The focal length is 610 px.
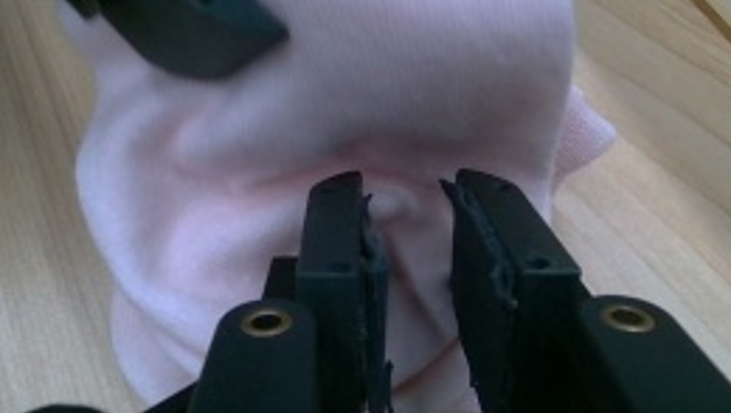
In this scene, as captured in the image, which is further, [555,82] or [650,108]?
[650,108]

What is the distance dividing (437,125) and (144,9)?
0.039 meters

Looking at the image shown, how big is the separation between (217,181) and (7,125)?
76mm

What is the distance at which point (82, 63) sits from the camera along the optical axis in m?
0.142

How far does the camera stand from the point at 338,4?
0.070 metres

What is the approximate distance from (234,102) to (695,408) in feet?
0.211

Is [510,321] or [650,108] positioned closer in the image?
[510,321]

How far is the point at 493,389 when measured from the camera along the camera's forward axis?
2.73 inches

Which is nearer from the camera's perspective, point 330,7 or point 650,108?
point 330,7

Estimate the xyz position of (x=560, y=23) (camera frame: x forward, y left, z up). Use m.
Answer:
(0.072, -0.023, 0.022)

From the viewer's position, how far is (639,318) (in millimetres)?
61

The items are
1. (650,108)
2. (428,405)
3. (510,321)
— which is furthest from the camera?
(650,108)

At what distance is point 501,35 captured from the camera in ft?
0.234

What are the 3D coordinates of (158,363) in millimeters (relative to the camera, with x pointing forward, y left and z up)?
(107, 36, -27)

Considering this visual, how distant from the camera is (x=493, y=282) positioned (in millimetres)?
67

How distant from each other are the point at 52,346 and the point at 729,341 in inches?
5.11

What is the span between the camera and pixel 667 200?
135 millimetres

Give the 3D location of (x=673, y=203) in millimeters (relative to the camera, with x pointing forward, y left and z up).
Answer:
(135, -68, 1)

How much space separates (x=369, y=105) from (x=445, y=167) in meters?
0.016

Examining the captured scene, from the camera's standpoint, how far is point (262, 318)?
0.060 metres

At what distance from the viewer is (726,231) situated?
0.436ft

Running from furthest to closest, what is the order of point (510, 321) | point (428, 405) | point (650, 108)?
point (650, 108) > point (428, 405) > point (510, 321)

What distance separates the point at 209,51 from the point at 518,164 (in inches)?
1.78
